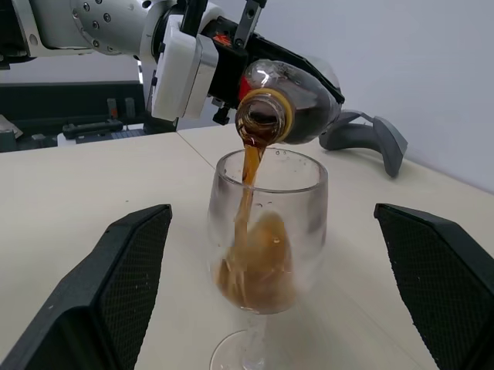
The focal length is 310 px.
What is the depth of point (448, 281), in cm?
6.7
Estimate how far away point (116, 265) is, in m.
0.064
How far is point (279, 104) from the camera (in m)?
0.159
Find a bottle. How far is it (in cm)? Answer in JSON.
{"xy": [287, 107], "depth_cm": 16.3}
